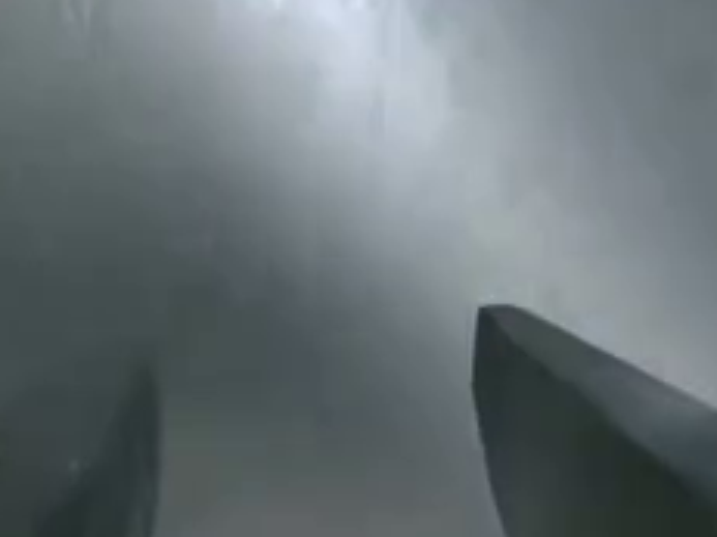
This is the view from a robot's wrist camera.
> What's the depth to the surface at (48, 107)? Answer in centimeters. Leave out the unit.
19.4
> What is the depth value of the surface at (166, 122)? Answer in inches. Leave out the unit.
7.8
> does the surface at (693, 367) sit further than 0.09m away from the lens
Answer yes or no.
yes
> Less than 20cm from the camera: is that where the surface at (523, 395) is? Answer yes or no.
yes
